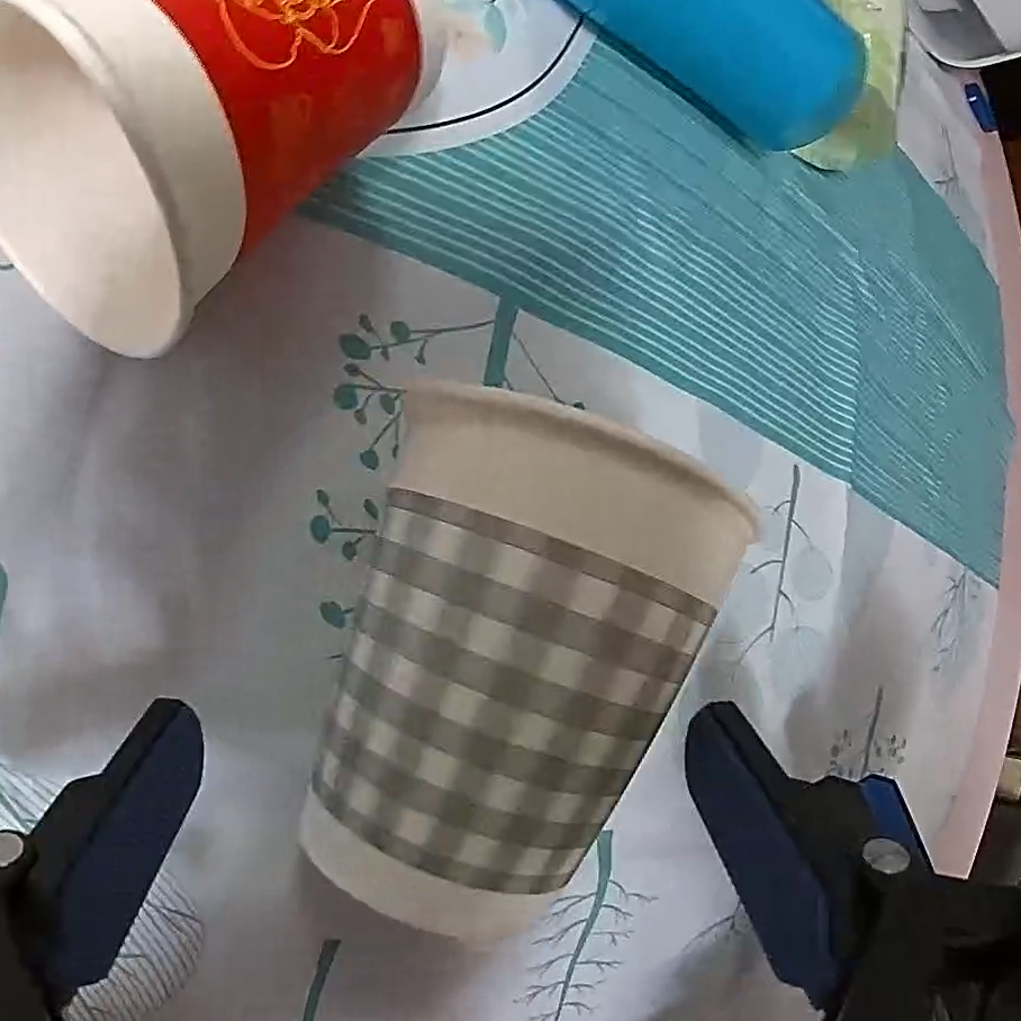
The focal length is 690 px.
**Width across the grey-checked paper cup located at (520, 653), please. In inches, please.**
2.1

**Not the pixel distance, the real one: how far is the blue cup located at (699, 1) from the red paper cup located at (182, 125) (inches)?**
6.6

